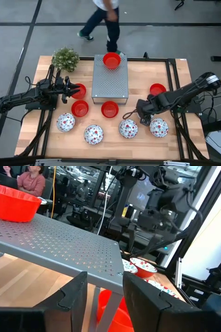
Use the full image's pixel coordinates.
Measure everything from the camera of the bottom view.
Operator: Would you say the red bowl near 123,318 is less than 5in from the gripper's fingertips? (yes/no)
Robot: No
